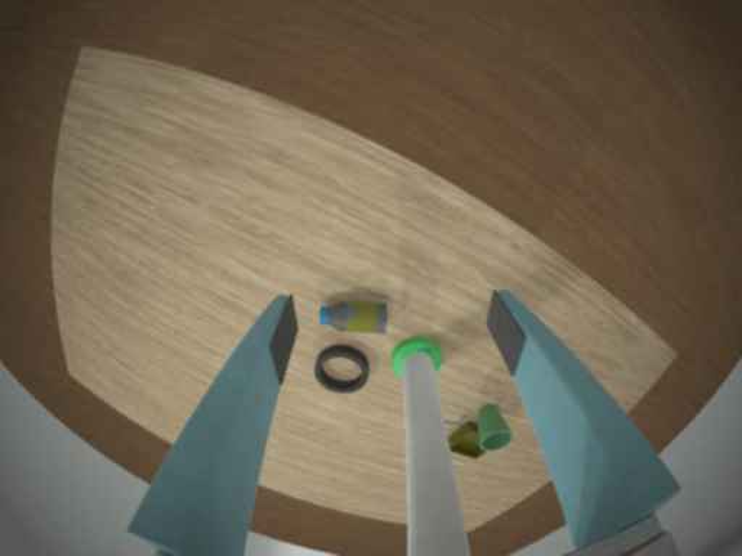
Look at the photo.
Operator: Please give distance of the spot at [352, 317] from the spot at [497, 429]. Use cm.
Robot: 35.6
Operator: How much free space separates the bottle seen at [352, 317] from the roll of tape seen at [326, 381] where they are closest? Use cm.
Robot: 4.9
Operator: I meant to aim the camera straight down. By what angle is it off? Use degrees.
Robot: 24
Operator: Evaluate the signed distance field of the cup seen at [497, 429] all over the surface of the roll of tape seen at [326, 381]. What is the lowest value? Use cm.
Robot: 25.1
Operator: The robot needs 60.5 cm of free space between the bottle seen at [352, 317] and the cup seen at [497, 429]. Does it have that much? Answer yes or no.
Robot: No.
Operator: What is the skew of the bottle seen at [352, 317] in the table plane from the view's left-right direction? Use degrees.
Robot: 1
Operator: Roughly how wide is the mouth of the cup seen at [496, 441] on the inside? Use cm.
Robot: 6.1
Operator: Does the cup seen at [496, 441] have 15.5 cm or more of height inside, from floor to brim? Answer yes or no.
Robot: No.
